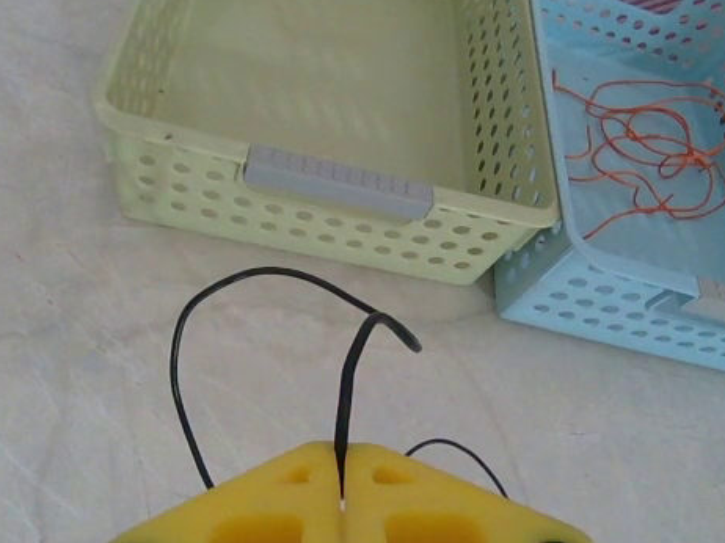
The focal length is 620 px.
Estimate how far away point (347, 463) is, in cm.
8.3
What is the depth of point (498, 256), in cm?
31.1
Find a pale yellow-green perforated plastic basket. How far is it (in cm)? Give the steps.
Pixel: (317, 220)
Opposite edges: (131, 14), (540, 99)
Apparent size = √((540 − 131)² + (99 − 14)²) = 418 px
Real size ≈ 20.7 cm
Distance from the camera = focal length × real size ÷ apparent size = 620 × 20.7 ÷ 418 = 30.7 cm
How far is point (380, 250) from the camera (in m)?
0.312
